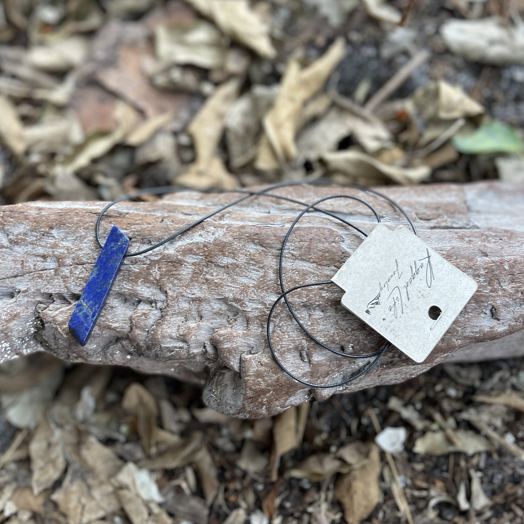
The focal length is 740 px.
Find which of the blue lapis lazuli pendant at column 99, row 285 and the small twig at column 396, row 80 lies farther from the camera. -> the small twig
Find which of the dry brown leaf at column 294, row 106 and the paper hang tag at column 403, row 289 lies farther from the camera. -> the dry brown leaf
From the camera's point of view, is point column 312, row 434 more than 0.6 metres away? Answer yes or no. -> no
